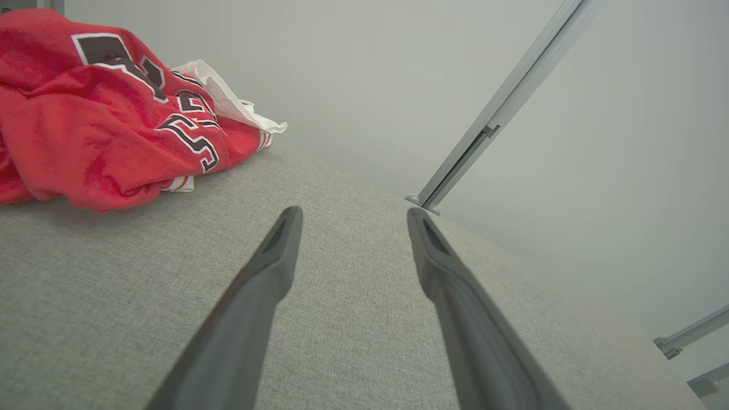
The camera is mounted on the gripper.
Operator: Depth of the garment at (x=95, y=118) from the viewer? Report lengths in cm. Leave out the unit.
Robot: 16.3
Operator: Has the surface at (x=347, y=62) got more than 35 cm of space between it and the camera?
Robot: yes
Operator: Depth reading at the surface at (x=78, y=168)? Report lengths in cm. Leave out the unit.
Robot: 15.6
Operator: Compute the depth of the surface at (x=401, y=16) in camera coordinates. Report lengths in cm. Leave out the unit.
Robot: 54.9
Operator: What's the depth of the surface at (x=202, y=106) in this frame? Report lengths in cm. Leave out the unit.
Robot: 24.8
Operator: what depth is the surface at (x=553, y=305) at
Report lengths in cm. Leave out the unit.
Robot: 40.5
